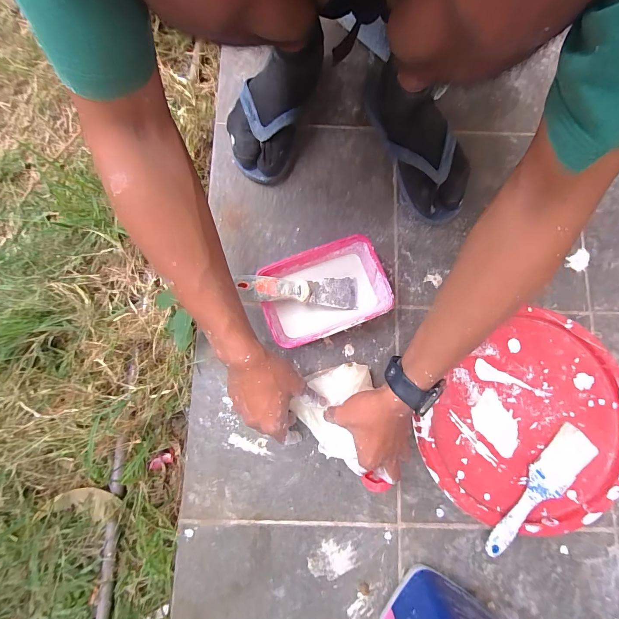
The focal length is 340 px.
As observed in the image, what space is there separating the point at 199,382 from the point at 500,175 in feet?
1.876

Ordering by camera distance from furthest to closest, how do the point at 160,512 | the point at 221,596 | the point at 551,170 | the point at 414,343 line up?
the point at 160,512 > the point at 221,596 > the point at 414,343 > the point at 551,170

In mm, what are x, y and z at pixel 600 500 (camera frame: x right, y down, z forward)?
(390, 252, 452)

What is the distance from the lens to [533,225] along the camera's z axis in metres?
0.252

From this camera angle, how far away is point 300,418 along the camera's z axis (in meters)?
0.482

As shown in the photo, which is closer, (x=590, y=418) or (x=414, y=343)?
(x=414, y=343)

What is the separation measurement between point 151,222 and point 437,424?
434mm

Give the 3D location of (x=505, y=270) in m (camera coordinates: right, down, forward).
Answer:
(0.161, -0.033, 0.270)

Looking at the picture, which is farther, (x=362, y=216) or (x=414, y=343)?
(x=362, y=216)

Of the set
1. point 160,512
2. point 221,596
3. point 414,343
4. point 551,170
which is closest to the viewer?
point 551,170

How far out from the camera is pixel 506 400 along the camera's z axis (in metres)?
0.479

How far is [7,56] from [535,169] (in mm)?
890

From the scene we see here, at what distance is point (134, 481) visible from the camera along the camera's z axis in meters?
0.539

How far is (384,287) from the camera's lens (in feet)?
1.527

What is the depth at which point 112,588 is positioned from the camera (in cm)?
53.0

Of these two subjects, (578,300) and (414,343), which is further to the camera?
(578,300)

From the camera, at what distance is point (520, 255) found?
0.261 metres

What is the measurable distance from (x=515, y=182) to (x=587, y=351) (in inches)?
14.39

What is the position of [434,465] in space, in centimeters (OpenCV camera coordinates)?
(17.0, 20.7, 46.3)

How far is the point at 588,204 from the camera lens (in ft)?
0.765

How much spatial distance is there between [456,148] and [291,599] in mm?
666

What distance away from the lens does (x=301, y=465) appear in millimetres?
484

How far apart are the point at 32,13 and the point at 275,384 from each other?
0.346 meters
